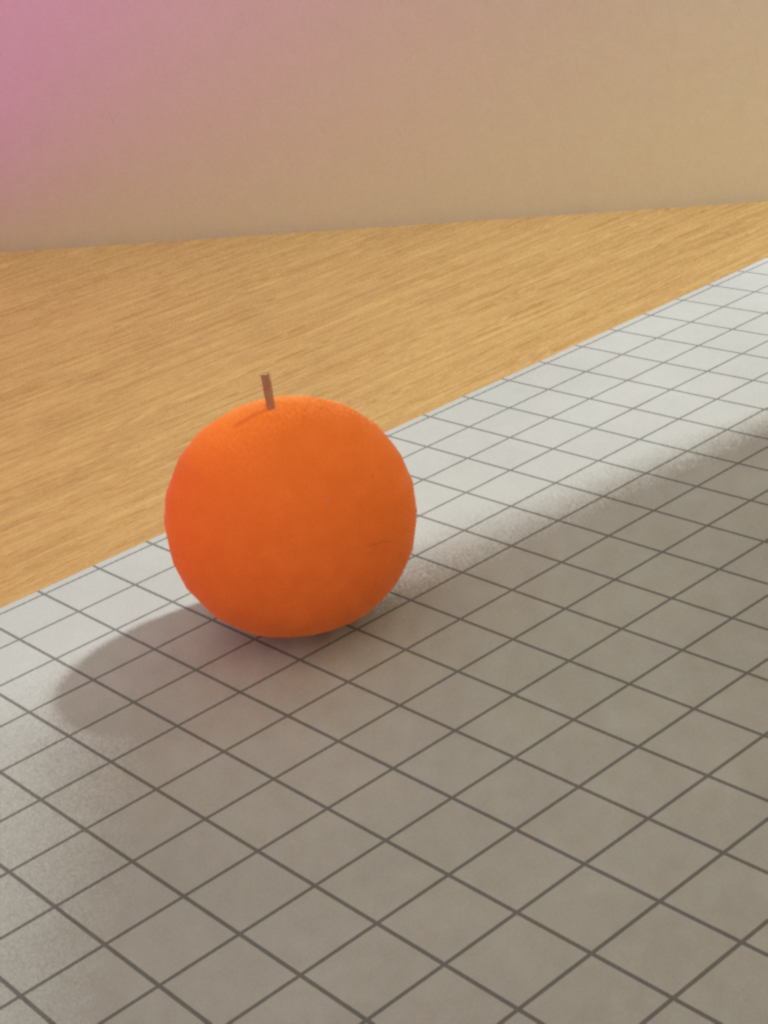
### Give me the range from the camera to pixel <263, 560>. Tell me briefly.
It's about 1.4 feet away.

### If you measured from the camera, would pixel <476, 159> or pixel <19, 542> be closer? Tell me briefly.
It's pixel <19, 542>.

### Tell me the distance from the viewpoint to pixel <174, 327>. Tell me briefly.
10.3 feet or so.

